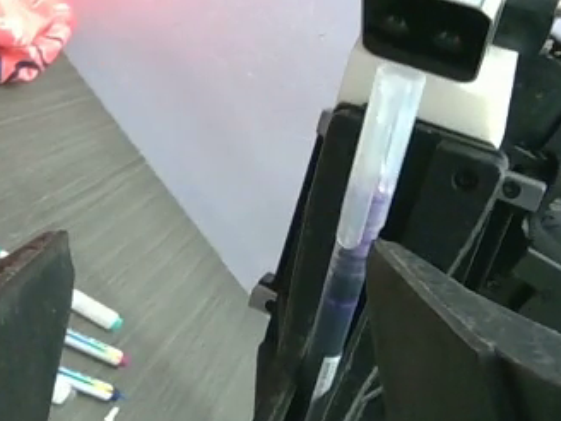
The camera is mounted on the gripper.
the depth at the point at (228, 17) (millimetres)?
689
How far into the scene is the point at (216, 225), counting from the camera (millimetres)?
753
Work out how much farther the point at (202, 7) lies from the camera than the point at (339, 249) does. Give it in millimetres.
521
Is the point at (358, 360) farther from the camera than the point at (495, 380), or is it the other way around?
point at (358, 360)
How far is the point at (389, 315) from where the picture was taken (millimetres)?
128
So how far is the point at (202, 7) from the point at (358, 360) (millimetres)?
562
